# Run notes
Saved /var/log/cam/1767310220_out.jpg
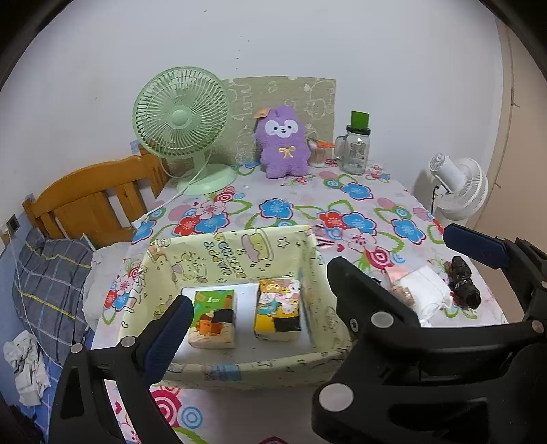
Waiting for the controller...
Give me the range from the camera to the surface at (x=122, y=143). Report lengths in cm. It's about 51.2 cm away.
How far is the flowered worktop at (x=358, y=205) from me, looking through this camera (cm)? Roughly 44.9 cm.
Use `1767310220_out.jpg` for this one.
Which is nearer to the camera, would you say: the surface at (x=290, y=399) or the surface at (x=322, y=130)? The surface at (x=290, y=399) is closer to the camera.
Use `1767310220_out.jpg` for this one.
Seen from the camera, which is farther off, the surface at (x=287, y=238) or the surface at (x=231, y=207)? The surface at (x=231, y=207), by depth.
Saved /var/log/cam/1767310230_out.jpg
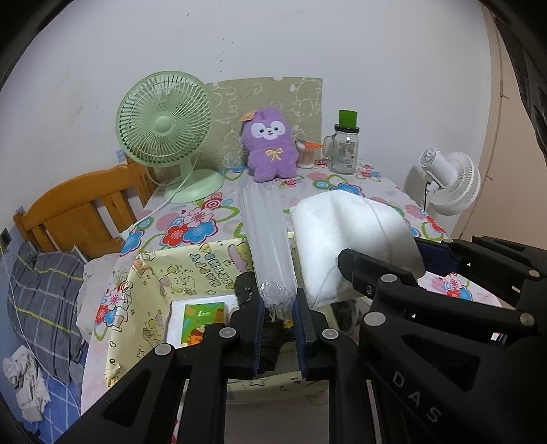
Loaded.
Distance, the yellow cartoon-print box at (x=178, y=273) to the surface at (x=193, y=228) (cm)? That's roughly 19.4 cm.
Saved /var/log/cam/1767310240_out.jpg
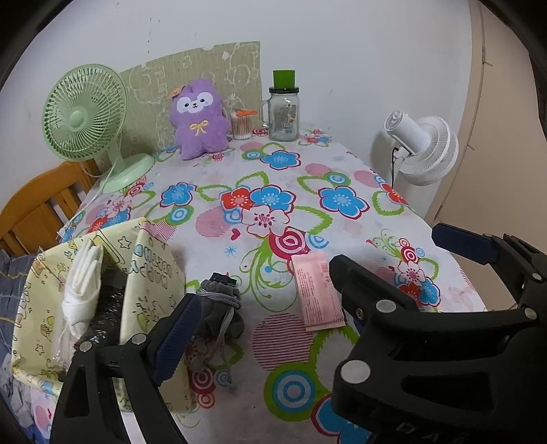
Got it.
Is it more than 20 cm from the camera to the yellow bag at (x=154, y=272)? nope
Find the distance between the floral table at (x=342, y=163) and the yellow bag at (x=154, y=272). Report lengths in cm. roughly 39.9 cm
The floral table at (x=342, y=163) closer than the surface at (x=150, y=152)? yep
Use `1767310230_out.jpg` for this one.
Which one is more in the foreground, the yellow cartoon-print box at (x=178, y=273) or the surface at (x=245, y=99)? The yellow cartoon-print box at (x=178, y=273) is the nearer one.
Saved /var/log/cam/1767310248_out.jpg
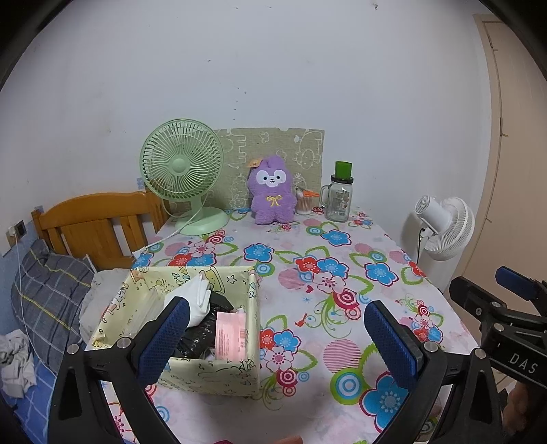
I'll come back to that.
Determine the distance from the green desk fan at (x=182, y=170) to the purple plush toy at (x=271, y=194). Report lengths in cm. Straight line: 26.7 cm.
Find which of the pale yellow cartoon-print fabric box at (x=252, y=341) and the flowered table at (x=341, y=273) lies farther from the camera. I think the flowered table.
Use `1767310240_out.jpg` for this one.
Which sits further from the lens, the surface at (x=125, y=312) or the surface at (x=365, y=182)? I'd go with the surface at (x=365, y=182).
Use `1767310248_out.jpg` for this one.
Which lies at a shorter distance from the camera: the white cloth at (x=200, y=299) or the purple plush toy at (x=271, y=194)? Looks like the white cloth.
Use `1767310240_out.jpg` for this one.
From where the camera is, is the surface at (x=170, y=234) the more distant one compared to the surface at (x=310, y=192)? nope
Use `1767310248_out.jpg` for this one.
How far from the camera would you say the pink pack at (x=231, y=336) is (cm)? 23.5 cm from the camera.
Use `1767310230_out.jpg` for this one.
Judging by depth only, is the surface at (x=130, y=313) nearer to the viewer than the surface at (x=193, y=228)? yep
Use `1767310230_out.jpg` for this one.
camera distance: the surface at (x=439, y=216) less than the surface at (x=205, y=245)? nope
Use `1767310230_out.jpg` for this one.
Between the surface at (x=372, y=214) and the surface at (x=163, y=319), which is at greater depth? The surface at (x=163, y=319) lies farther out.
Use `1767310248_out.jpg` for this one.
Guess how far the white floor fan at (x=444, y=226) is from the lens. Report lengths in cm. 64.7 cm or so.
